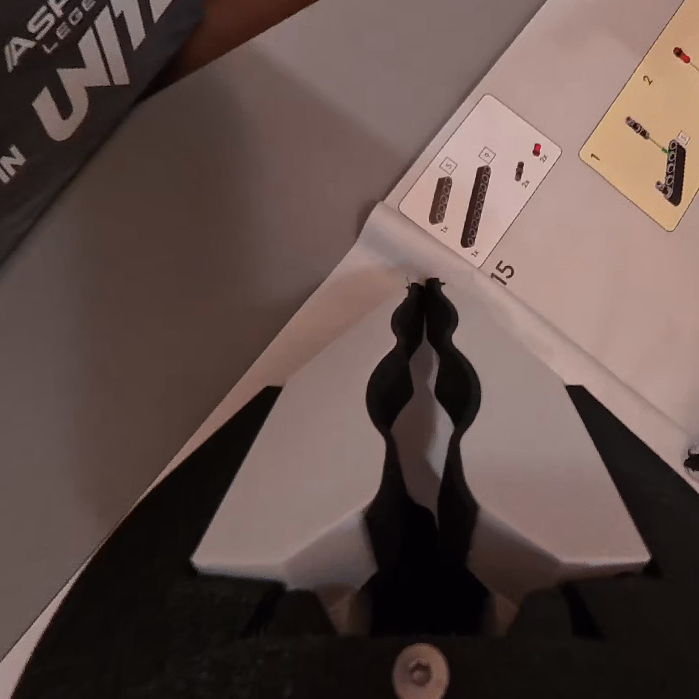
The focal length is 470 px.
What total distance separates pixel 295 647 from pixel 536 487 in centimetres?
4.1

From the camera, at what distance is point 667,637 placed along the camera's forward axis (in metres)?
0.051

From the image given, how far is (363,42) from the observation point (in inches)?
6.39

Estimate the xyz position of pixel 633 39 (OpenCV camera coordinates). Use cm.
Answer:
(10.9, -11.8, 16.3)

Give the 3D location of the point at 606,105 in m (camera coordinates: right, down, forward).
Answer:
(0.095, -0.089, 0.159)

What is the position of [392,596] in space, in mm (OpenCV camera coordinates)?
(14, 71, 134)

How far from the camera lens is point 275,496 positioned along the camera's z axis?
77 mm

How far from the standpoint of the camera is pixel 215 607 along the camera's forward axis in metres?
0.063

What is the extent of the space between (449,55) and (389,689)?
18.3 centimetres

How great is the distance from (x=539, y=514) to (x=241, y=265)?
0.374ft

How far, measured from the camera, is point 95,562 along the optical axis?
0.072 meters

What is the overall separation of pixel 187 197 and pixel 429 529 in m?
0.123

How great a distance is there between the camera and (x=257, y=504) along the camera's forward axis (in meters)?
0.076

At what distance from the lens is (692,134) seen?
0.159 m

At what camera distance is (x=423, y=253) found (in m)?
0.147

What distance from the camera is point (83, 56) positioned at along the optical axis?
0.421 feet
